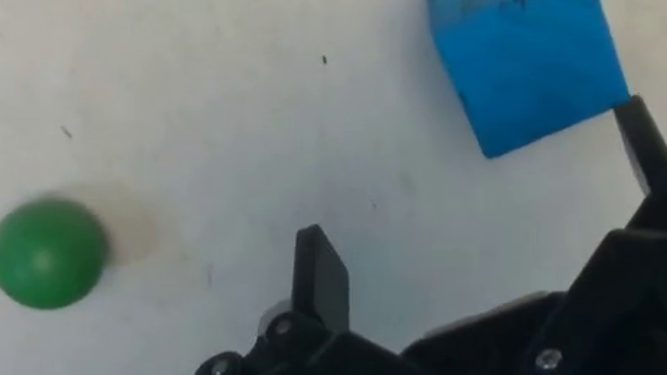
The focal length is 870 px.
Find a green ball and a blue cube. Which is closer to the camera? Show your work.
Green ball: at (46, 253), depth ~ 33.5 cm
Blue cube: at (526, 46), depth ~ 26.6 cm
Depths: 26.6 < 33.5
Answer: blue cube
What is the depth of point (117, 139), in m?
0.34
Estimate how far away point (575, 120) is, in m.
0.28
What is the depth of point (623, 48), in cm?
31.8
